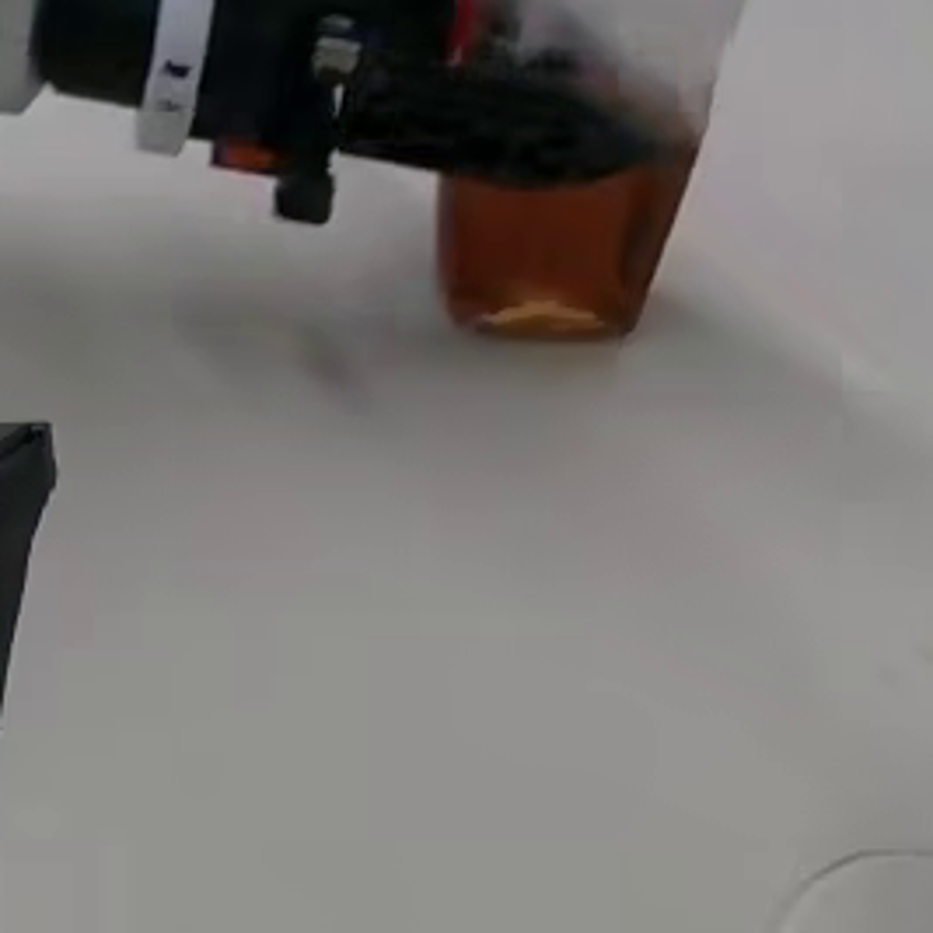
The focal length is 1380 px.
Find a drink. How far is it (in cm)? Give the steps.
Location: (557, 239)
Edges: (437, 269), (666, 241)
Size in pixels = √((666 - 437)² + (269 - 241)²) = 231 px
Real size ≈ 6.0 cm
Distance = focal length · real size / size in pixels = 1380 · 6.0 / 231 = 35.8 cm
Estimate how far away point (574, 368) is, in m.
0.36
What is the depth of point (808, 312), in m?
0.39
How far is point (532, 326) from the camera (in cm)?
36.9
